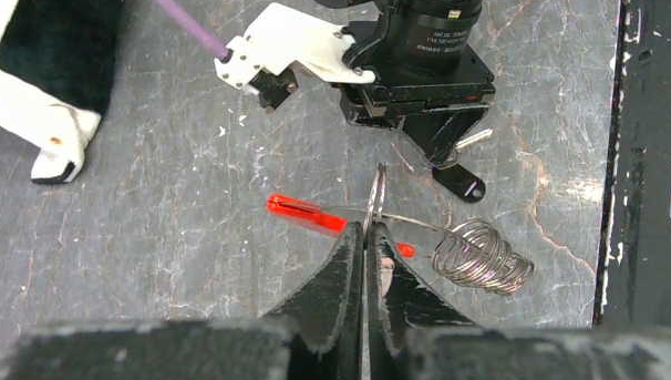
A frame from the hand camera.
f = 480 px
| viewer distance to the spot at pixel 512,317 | 0.342 m |
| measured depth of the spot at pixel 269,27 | 0.266 m |
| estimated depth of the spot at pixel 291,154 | 0.447 m |
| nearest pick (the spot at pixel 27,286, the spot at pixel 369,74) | the spot at pixel 369,74 |
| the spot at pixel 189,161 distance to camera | 0.491 m |
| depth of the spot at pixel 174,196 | 0.487 m |
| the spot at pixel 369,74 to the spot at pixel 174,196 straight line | 0.289 m |
